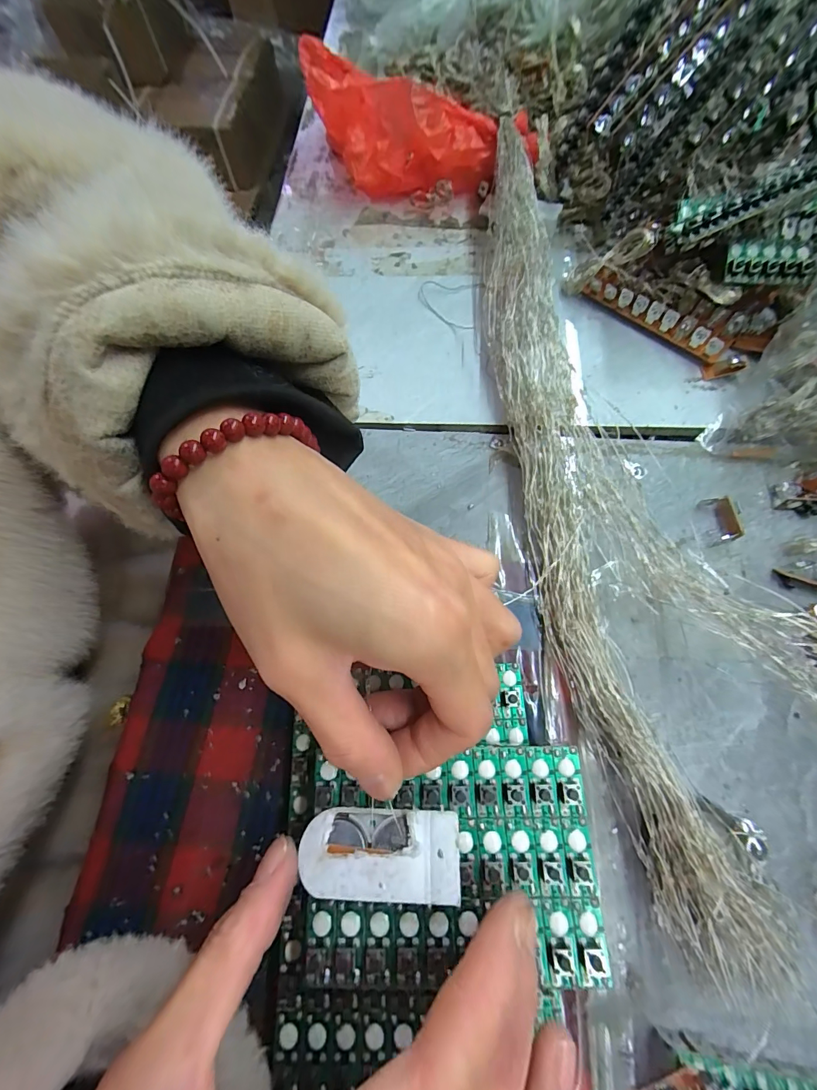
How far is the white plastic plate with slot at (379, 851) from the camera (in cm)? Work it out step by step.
Opposite edges: (298, 853), (460, 859)
Actual size: about 5.2 cm
Size in the image = sqrt((460 - 298)^2 + (859 - 853)^2) = 162 px
Focal length: about 410 px
Depth = focal length * actual size / size in the image = 410 * 5.2 / 162 = 13.2 cm
